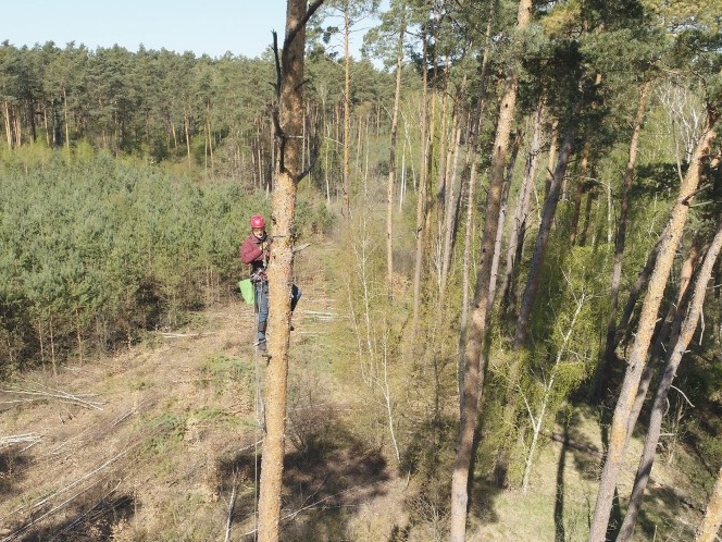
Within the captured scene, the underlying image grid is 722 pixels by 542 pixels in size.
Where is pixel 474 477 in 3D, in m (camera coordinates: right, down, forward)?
(2.87, 5.22, 13.25)

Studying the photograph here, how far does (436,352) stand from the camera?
542 inches

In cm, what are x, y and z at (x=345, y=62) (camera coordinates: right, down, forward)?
(-58, -743, 1893)

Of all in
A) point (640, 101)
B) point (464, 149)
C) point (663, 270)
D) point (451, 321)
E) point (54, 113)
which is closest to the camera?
point (663, 270)

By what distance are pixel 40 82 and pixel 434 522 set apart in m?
50.0

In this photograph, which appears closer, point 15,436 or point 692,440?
point 15,436

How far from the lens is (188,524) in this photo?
10404 millimetres

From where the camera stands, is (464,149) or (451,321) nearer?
(451,321)

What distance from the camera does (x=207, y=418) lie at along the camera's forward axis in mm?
13909

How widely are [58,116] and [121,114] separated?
6.12m

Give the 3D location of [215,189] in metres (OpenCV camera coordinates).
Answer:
(-9.58, -5.32, 34.45)

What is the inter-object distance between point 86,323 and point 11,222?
6689 millimetres

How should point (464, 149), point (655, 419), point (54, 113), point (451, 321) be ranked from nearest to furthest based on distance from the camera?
point (655, 419), point (451, 321), point (464, 149), point (54, 113)

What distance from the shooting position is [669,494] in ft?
44.4

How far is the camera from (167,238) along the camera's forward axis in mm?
21948

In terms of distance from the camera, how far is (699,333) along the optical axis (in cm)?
2053

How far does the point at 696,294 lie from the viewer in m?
8.73

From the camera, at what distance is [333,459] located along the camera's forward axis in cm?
1332

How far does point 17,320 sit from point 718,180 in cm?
1790

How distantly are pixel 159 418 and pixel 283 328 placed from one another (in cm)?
1121

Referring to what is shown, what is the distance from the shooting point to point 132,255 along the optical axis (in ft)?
64.3

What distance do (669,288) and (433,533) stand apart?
13.3 metres

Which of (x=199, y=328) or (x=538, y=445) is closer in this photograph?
(x=538, y=445)
